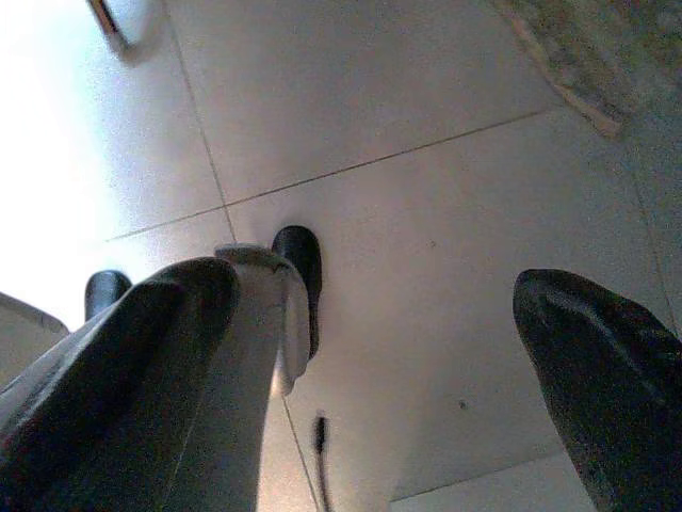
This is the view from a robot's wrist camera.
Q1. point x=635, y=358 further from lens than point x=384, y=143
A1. Nope.

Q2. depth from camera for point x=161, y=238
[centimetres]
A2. 59.9

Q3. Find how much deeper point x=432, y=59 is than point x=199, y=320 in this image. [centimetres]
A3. 49.7

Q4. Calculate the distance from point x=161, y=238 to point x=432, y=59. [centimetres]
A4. 44.3

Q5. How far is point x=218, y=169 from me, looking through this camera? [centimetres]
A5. 59.2

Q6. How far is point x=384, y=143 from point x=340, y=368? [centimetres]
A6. 32.0

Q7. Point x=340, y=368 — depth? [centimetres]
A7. 61.5

